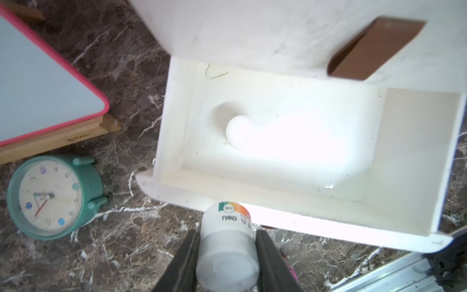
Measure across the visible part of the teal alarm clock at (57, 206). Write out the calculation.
Actual size: about 12.0 cm
Endpoints: (41, 156), (67, 234)
Apparent size = sqrt((67 - 41)^2 + (234 - 156)^2) = 82 px
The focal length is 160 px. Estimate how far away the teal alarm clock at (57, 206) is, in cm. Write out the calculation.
Distance from the camera = focal length * actual size / apparent size = 160 * 12.0 / 82 = 23.4 cm
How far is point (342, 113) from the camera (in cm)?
19.4
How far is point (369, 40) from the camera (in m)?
0.074
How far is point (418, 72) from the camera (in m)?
0.099
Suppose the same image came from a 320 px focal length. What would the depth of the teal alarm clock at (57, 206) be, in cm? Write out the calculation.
Distance from the camera = focal length * actual size / apparent size = 320 * 12.0 / 82 = 46.8 cm
